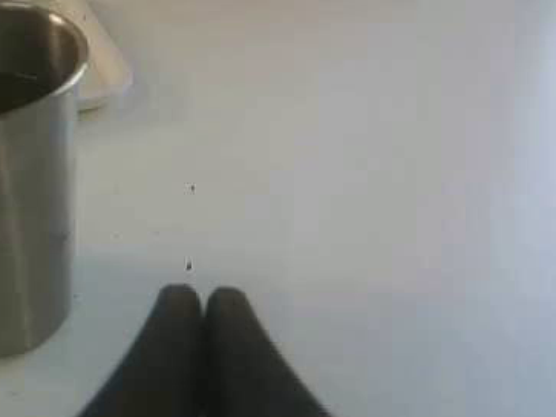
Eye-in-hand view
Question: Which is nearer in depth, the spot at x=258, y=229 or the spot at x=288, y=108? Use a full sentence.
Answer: Comparing how far the spot at x=258, y=229 and the spot at x=288, y=108 are from the camera, the nearer is the spot at x=258, y=229.

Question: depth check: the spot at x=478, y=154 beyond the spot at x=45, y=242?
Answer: yes

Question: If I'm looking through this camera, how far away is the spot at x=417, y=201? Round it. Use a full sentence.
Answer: From where the picture was taken, the spot at x=417, y=201 is about 0.41 meters away.

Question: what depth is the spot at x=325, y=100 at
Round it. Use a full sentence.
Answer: The depth at the spot at x=325, y=100 is 0.48 meters.

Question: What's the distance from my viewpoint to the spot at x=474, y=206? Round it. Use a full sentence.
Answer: In camera coordinates, the spot at x=474, y=206 has a depth of 0.41 meters.

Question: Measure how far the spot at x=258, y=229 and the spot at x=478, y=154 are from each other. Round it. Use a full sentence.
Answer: The segment joining the spot at x=258, y=229 and the spot at x=478, y=154 has a length of 0.15 meters.

